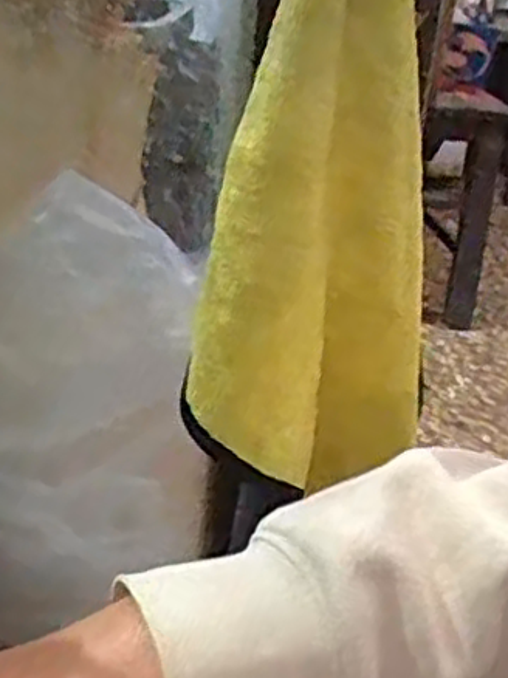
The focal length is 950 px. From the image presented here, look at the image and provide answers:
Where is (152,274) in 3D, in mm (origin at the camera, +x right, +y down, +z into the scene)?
(-55, -35, 519)

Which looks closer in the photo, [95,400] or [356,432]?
[356,432]

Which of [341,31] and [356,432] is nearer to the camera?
[341,31]

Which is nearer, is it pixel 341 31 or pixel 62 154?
pixel 341 31

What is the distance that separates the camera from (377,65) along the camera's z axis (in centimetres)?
37.9

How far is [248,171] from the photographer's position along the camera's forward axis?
0.39 m

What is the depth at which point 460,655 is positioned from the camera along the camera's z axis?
33.8 cm

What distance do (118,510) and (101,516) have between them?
14 millimetres

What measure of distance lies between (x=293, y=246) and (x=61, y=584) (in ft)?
1.00

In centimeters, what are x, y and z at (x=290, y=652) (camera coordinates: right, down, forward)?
(1.2, 10.1, 31.3)

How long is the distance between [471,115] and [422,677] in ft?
5.39

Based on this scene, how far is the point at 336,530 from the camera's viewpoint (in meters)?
0.34

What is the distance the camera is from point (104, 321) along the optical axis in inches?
21.09

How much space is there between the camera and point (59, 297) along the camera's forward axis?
0.53 metres

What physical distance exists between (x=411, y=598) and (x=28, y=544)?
0.31m

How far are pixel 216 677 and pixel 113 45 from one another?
1.254ft

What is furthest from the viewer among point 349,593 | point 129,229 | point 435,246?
point 435,246

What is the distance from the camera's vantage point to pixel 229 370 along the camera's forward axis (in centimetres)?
40.7

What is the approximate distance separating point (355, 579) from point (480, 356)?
1550 millimetres

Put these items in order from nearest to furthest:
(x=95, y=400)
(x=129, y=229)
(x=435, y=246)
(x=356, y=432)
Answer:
(x=356, y=432), (x=129, y=229), (x=95, y=400), (x=435, y=246)

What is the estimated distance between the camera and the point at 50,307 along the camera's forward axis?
53.2cm

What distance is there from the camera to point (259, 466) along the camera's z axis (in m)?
0.42

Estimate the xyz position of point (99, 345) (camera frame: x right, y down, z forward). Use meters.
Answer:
(-0.087, 0.004, 0.544)
